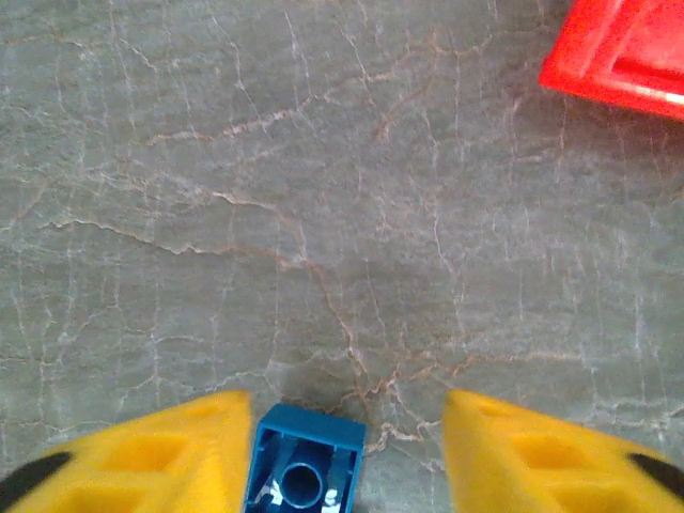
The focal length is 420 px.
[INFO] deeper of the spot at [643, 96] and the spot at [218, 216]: the spot at [218, 216]
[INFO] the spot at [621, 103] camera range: 114 millimetres
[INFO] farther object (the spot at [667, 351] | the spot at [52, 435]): the spot at [52, 435]
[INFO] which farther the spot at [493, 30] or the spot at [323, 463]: the spot at [493, 30]
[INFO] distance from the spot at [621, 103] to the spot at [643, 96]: 5 millimetres
